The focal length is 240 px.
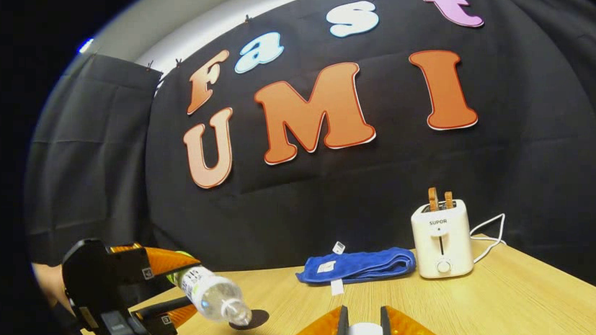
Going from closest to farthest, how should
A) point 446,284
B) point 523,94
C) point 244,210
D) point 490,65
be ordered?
point 446,284, point 523,94, point 490,65, point 244,210

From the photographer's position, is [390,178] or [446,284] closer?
[446,284]

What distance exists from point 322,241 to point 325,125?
383 millimetres

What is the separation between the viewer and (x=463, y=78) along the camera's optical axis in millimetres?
482

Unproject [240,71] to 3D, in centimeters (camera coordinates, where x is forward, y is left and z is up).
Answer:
(86.0, 26.0, 44.9)

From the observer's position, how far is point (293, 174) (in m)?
0.681

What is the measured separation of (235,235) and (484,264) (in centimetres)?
75.2

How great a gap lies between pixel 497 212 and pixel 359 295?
0.455 metres

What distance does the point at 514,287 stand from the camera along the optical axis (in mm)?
179

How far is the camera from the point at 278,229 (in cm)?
69.9

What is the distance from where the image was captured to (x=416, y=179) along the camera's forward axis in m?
0.537

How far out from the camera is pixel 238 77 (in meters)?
0.855

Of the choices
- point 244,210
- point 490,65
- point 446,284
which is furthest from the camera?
point 244,210

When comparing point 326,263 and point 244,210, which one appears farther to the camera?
point 244,210

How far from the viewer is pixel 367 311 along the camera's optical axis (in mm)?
288

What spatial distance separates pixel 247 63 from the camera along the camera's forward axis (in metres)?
0.854

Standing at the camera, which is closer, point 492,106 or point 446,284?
point 446,284

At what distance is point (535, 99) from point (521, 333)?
68.5cm

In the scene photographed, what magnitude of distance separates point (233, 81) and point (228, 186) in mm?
469

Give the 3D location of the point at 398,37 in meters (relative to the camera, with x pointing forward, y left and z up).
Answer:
(0.585, -0.274, 0.496)

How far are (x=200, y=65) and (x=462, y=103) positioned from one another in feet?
3.875

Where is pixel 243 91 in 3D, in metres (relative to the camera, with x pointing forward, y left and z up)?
(0.816, 0.220, 0.325)

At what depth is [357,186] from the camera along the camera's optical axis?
602 mm
